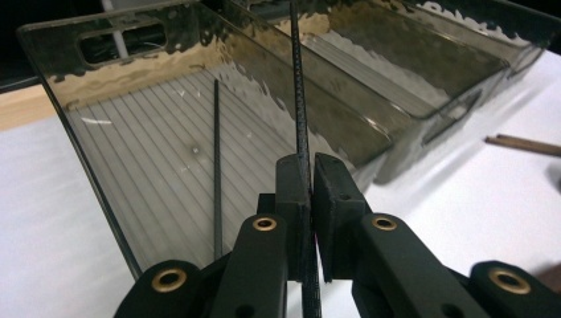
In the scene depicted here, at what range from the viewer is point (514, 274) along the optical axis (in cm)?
5.7

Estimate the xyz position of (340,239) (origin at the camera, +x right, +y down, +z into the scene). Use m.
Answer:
(0.016, 0.022, 0.078)

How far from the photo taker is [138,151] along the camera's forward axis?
24.9 cm

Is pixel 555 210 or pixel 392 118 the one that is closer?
pixel 392 118

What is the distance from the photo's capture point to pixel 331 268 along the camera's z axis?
0.079 metres

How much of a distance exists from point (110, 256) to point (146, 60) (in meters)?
0.206

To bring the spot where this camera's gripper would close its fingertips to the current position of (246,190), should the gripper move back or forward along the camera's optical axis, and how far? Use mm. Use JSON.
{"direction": "forward", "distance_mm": 119}

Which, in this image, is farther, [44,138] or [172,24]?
[172,24]

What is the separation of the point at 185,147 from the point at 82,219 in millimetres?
94

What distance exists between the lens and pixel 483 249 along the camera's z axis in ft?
0.714

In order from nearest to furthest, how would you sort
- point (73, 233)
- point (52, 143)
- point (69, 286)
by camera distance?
point (69, 286), point (73, 233), point (52, 143)

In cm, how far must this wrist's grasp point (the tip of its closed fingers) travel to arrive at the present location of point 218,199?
12.5

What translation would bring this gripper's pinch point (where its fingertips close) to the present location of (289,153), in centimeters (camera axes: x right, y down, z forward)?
(-0.2, -1.3, 15.0)

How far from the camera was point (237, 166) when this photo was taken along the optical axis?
24.8cm

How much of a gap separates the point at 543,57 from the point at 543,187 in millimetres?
313

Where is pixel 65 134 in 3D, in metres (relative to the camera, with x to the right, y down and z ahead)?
(-0.193, -0.022, 0.255)

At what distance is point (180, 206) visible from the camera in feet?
0.713

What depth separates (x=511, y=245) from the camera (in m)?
0.222

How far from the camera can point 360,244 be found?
0.229 feet

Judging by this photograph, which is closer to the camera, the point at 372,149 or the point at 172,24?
the point at 372,149

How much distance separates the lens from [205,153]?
0.255 m

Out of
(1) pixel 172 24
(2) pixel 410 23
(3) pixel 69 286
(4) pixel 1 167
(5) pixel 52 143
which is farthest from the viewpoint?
(2) pixel 410 23

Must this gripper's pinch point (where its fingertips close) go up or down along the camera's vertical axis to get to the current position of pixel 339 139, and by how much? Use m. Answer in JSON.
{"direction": "up", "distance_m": 0.022}

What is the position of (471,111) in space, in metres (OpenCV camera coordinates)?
(0.191, -0.047, 0.285)

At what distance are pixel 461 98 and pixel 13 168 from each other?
359 millimetres

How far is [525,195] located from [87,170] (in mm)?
341

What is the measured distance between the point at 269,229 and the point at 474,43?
350 mm
